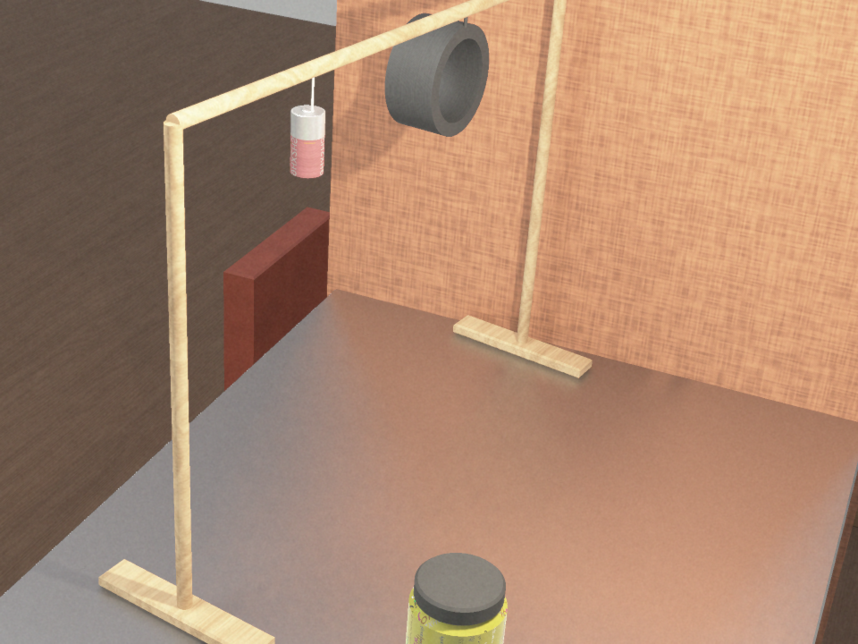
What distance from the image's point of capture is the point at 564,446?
4.483ft

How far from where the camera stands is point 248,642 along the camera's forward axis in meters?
1.073

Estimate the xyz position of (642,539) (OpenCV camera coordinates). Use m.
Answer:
(0.192, 0.196, 1.242)

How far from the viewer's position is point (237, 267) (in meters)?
2.536

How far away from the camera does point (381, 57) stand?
1.479 m

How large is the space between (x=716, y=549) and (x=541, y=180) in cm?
42.3

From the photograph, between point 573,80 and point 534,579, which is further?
point 573,80

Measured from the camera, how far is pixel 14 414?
2.967 m

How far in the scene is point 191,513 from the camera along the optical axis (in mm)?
1231

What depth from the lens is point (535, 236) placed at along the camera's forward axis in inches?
57.36

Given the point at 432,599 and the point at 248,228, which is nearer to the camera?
the point at 432,599

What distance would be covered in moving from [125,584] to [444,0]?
67.6 cm

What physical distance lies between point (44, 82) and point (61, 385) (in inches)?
79.95

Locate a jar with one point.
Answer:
(457,602)

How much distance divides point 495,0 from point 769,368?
50.8 centimetres

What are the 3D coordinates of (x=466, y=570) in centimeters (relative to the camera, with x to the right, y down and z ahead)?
(2.6, 17.0, 94.5)

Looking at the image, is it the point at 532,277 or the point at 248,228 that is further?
the point at 248,228

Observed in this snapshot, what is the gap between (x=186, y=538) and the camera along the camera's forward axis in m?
1.068
